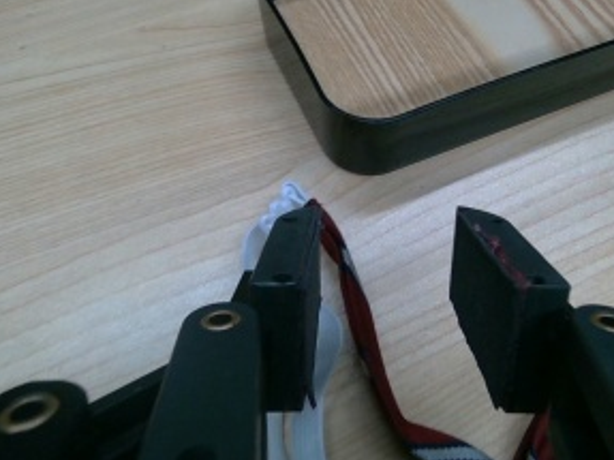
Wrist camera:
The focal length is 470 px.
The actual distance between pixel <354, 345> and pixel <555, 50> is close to 14.4 centimeters.
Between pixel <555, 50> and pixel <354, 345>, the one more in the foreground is pixel <354, 345>.
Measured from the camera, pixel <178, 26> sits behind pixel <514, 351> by 13.3 centimeters.
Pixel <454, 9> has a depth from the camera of 19.2 centimeters.
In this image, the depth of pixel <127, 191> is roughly 16.8 centimeters.
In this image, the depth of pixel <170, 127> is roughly 18.0 centimeters.
